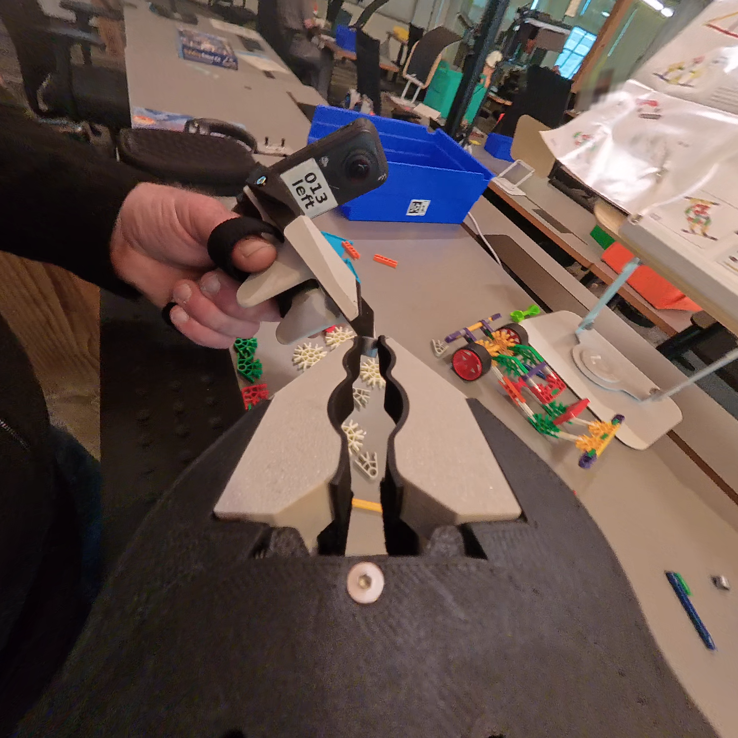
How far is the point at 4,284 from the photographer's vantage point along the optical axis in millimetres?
519

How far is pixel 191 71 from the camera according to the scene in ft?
3.969

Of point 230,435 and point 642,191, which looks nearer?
point 230,435

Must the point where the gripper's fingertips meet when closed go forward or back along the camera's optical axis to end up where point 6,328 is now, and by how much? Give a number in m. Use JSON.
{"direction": "forward", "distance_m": 0.042}

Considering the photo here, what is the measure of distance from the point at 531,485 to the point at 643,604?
0.335 metres

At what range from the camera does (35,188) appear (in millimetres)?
191

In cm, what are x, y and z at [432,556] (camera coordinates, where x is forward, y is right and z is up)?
(5.6, 1.1, -3.4)

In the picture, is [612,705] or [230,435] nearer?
[612,705]

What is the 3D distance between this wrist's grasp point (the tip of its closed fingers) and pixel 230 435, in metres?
0.087

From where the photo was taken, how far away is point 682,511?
34.2 cm

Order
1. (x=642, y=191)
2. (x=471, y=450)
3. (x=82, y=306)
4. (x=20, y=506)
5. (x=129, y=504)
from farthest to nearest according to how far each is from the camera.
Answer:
(x=82, y=306), (x=642, y=191), (x=129, y=504), (x=20, y=506), (x=471, y=450)

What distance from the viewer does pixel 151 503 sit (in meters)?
0.206

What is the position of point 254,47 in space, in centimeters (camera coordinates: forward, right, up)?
(184.6, -68.4, 191.9)

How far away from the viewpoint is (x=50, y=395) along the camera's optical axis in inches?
29.65

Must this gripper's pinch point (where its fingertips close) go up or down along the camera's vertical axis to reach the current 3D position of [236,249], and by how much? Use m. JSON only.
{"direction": "up", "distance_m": 0.050}

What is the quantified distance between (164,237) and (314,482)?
0.666ft

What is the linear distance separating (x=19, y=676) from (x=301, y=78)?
15.937ft

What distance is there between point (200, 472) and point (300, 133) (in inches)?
53.10

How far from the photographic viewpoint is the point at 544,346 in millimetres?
460

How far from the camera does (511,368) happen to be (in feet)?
1.181

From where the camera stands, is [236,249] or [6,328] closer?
[236,249]

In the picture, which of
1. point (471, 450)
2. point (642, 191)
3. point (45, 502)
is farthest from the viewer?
point (642, 191)

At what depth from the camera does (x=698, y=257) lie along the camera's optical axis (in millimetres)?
315

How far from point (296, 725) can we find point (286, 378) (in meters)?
0.291

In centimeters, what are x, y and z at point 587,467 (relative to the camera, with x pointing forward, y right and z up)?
(29.2, 20.6, -9.3)

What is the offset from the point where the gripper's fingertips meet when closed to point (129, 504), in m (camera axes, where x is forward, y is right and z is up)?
(0.050, -0.157, -0.104)

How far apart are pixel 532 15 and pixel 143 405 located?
2.556 meters
